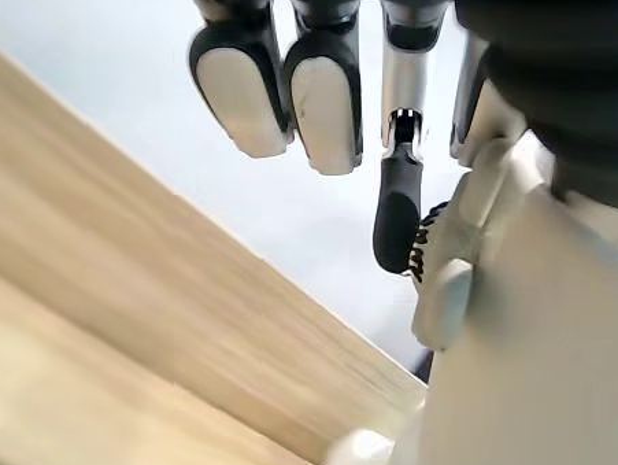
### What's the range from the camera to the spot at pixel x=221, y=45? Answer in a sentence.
The distance from the camera to the spot at pixel x=221, y=45 is 8.4 centimeters.

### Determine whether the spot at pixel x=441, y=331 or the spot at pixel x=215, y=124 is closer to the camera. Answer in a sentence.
The spot at pixel x=441, y=331 and the spot at pixel x=215, y=124 differ in depth, and the closer of them is the spot at pixel x=441, y=331.

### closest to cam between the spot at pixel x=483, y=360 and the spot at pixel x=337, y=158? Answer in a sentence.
Depth-wise, of the spot at pixel x=483, y=360 and the spot at pixel x=337, y=158, the nearer is the spot at pixel x=483, y=360.

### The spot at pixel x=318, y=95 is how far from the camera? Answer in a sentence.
In this image, the depth of the spot at pixel x=318, y=95 is roughly 9.5 centimeters.

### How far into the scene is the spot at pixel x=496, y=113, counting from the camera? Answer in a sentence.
The camera sees the spot at pixel x=496, y=113 at a depth of 8.6 centimeters.

